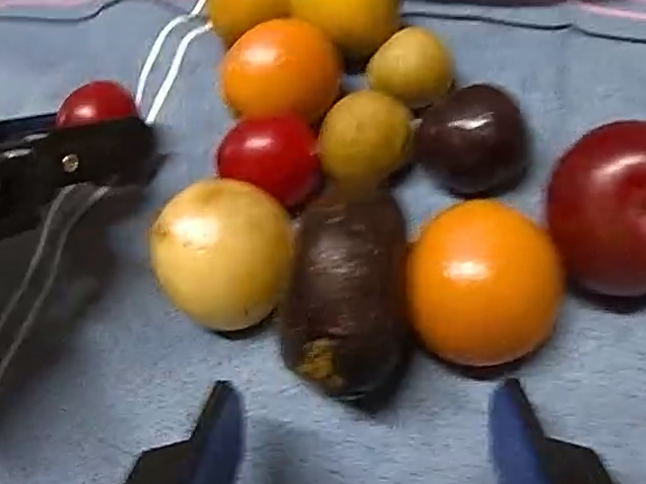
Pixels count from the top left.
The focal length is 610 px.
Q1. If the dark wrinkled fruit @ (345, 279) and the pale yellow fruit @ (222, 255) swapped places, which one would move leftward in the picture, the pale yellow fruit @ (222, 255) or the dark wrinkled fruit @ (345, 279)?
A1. The dark wrinkled fruit.

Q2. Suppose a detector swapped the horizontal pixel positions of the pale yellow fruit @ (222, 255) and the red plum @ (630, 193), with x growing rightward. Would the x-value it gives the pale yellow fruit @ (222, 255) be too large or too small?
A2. Too large.

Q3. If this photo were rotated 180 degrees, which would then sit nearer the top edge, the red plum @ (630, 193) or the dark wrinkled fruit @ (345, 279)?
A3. The dark wrinkled fruit.

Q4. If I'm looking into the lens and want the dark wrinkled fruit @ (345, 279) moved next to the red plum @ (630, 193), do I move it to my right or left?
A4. Left.

